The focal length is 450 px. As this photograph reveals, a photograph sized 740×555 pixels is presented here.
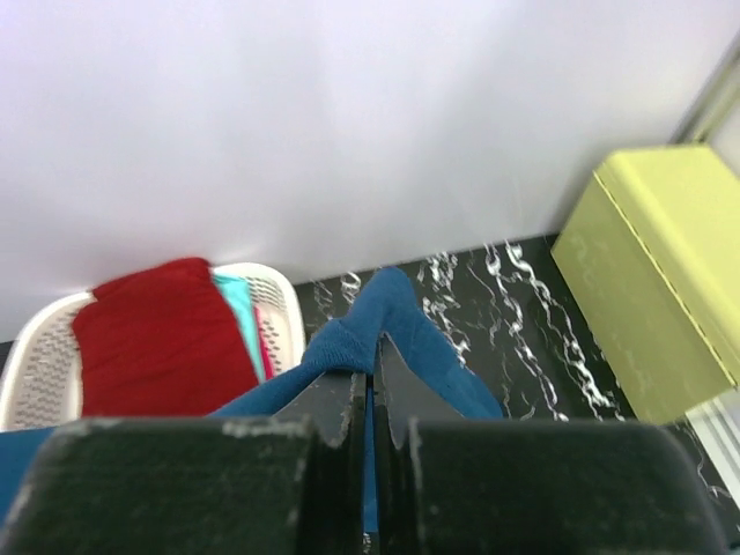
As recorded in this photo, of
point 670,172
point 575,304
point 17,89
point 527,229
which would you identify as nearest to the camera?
point 17,89

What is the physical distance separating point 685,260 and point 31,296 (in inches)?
30.18

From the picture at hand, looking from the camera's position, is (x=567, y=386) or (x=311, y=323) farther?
(x=311, y=323)

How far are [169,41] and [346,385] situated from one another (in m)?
0.364

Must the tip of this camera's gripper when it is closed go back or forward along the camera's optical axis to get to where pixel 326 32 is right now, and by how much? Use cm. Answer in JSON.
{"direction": "forward", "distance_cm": 22.2}

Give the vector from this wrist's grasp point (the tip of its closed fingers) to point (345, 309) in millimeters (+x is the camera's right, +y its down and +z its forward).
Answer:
(-41, 20, 513)

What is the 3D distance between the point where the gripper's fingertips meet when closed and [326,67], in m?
0.327

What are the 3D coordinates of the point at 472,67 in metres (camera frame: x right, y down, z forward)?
(0.093, -0.205, 0.429)

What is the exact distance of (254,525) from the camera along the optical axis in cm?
3.0

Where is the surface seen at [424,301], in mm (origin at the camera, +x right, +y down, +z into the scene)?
(73, 27, 662)

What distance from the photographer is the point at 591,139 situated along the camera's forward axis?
0.549m

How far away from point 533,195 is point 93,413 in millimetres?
637

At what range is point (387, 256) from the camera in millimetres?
677

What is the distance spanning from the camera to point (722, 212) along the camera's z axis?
0.478m

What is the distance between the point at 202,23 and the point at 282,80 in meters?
0.077

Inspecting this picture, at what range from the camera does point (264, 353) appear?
602 millimetres

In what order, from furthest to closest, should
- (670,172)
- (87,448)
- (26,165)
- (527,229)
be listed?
(527,229)
(670,172)
(26,165)
(87,448)

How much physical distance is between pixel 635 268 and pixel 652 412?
176 mm

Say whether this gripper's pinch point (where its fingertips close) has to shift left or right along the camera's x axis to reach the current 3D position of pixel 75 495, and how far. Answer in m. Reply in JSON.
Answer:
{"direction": "left", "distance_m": 0.019}

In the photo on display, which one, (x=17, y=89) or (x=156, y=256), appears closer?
(x=17, y=89)

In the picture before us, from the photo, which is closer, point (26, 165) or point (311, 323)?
point (26, 165)

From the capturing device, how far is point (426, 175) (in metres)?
0.543

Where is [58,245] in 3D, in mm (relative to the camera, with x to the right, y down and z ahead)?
(-362, -42, 513)

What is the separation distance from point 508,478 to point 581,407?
615mm

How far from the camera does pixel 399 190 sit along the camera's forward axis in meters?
0.556

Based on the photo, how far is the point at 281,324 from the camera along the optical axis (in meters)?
0.636

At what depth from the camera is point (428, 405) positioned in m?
0.085
